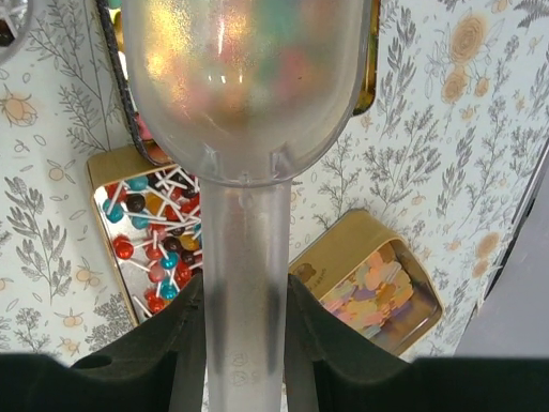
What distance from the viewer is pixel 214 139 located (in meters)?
0.103

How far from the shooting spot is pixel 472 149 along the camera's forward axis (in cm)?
46.7

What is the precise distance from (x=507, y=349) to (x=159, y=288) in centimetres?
56.0

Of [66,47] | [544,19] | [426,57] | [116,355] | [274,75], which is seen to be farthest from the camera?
[544,19]

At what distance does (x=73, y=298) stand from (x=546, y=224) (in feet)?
1.957

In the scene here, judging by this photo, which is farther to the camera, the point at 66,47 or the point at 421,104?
the point at 421,104

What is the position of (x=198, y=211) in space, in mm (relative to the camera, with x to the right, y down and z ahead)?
(-60, 4, 330)

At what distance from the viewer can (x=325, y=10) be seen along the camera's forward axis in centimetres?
9.9

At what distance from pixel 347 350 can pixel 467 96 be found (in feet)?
1.344

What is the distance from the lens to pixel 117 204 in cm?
29.7

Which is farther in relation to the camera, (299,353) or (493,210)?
(493,210)

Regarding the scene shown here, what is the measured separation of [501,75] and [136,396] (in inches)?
18.88

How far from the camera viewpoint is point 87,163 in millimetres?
288

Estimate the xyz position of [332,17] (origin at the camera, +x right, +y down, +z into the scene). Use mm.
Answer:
(13, -43, 100)

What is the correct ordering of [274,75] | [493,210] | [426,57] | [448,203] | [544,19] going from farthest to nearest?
[493,210]
[448,203]
[544,19]
[426,57]
[274,75]

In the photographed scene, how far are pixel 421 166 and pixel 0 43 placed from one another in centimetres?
37.4

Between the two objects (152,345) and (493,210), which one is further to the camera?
(493,210)

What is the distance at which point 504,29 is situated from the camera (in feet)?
1.339

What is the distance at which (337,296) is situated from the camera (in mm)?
460

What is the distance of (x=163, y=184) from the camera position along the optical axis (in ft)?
0.997

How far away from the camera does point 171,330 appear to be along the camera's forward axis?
0.090 metres

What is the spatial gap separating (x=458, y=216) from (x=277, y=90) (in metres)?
0.468

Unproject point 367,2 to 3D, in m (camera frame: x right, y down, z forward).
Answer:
(0.023, -0.050, 0.107)
